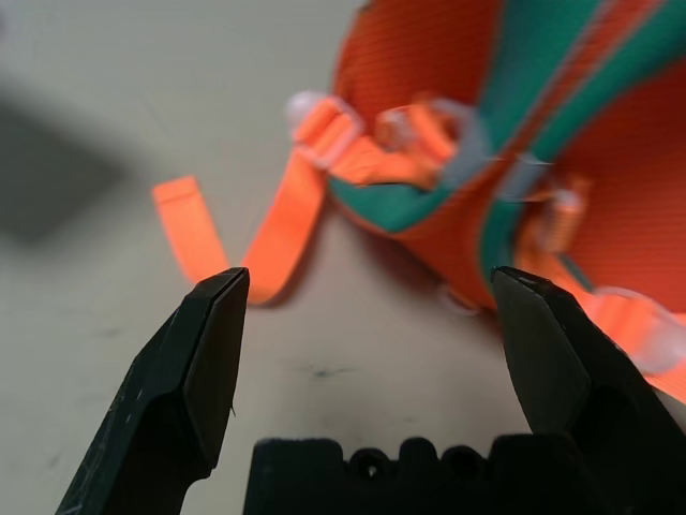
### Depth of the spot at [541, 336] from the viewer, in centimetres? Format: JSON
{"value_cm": 9.3}

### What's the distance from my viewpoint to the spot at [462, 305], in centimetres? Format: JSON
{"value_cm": 23.2}

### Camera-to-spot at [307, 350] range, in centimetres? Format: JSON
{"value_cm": 20.5}

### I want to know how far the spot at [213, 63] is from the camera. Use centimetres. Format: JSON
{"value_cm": 31.5}

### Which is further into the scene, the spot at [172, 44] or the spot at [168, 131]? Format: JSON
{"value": "spot at [172, 44]"}

